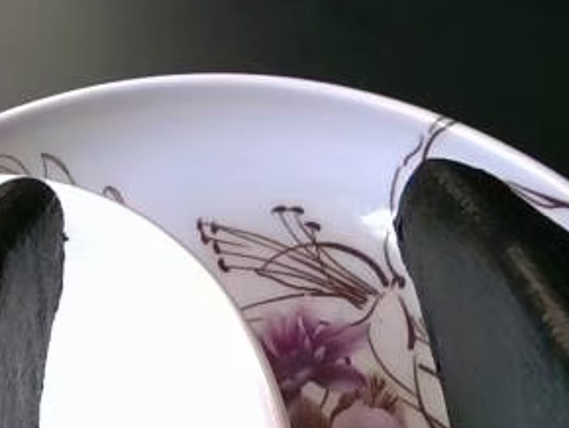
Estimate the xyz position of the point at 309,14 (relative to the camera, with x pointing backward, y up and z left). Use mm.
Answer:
(-250, 63, -7)

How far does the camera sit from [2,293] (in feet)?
0.238

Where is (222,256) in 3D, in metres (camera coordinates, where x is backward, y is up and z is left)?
(-0.176, -0.009, 0.014)

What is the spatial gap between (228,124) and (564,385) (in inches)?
4.58

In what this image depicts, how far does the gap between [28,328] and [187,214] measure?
0.317 feet

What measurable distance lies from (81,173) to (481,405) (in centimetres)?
11.7

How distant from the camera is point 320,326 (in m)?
0.165

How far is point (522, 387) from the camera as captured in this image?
0.254ft

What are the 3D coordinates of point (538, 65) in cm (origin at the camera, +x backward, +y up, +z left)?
(-22.4, 4.0, -6.7)

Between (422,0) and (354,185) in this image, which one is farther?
(422,0)

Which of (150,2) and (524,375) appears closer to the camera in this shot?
(524,375)

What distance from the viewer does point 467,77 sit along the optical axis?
0.223 meters

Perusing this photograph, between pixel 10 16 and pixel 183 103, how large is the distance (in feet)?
0.424

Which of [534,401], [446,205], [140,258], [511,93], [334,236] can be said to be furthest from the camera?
[511,93]

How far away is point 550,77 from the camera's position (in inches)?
8.69

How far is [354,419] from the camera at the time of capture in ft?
0.504

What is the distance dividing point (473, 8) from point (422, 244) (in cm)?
15.7

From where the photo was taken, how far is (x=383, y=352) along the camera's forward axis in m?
0.160

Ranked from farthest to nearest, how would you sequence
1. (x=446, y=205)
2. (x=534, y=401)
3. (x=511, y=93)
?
(x=511, y=93) → (x=446, y=205) → (x=534, y=401)

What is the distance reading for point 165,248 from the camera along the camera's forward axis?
0.135m

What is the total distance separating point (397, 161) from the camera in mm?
169

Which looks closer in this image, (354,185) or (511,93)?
(354,185)
